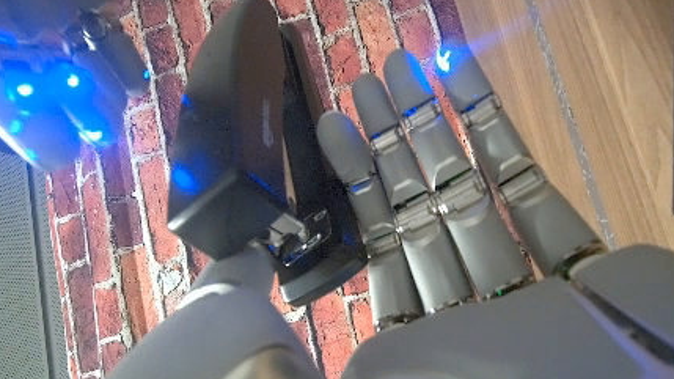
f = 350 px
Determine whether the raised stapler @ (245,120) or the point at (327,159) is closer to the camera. raised stapler @ (245,120)
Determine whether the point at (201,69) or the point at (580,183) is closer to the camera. point at (201,69)
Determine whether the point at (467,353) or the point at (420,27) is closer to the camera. point at (467,353)
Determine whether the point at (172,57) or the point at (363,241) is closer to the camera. point at (363,241)
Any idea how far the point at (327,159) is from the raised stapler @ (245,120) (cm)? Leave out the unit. 4.0
